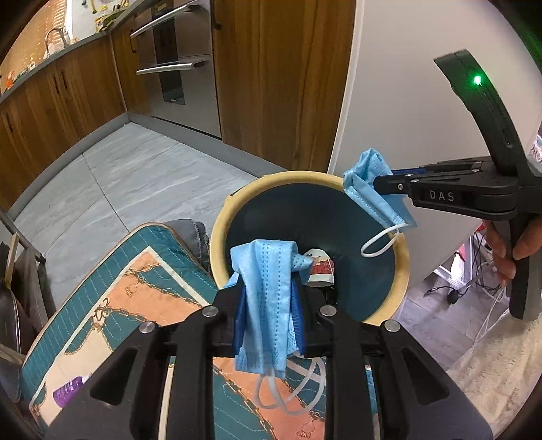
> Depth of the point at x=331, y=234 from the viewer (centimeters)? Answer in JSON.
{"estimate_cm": 38.7}
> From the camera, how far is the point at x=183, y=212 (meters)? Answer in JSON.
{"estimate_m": 0.622}
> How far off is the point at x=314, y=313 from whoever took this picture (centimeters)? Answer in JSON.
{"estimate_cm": 7.7}
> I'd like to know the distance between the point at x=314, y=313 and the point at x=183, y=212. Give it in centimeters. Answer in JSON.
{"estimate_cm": 62.0}
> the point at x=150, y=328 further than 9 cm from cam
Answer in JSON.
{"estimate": false}
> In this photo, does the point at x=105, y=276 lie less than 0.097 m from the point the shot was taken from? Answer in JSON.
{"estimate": false}
